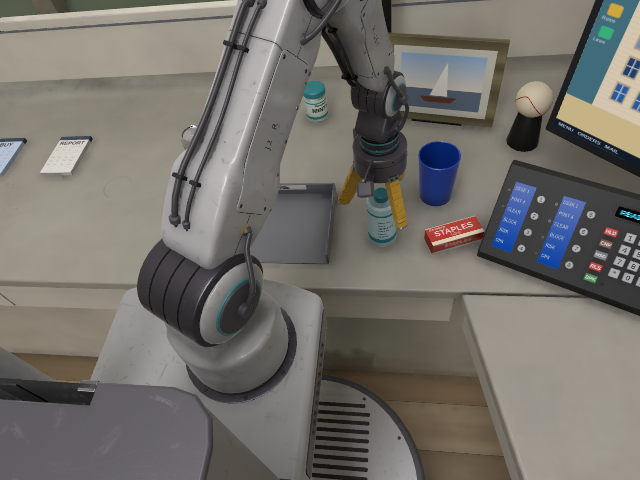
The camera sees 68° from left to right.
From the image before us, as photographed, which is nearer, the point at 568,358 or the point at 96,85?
the point at 568,358

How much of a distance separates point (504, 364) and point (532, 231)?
0.801 feet

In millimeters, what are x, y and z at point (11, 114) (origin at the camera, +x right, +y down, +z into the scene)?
(-914, -372, 1397)

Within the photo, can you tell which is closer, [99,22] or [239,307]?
[239,307]

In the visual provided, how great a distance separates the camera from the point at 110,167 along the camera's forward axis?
119.9 cm

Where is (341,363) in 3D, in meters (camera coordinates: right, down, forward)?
(0.070, 0.401, 1.530)

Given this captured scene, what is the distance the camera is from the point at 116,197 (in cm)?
113.1

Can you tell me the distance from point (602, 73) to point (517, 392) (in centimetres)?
52.9

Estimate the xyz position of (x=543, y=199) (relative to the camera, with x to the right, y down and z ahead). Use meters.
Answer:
(0.394, -0.071, 0.831)

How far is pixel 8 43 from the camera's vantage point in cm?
133.2

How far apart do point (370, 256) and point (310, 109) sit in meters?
0.445

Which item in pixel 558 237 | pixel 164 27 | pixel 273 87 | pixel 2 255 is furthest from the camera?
pixel 164 27

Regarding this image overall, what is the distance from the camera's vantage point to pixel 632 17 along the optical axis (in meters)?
0.684

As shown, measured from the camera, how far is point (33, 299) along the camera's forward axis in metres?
1.132

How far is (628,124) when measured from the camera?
766mm

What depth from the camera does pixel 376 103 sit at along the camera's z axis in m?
0.655

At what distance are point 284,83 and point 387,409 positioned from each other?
1.018 m

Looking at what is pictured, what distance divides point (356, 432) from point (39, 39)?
4.502 ft

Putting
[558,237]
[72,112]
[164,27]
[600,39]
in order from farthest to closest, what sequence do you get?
[72,112]
[164,27]
[558,237]
[600,39]

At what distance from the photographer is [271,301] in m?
0.572

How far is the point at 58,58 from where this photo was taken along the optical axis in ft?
4.449

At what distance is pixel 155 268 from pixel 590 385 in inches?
26.85

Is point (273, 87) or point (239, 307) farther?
point (239, 307)
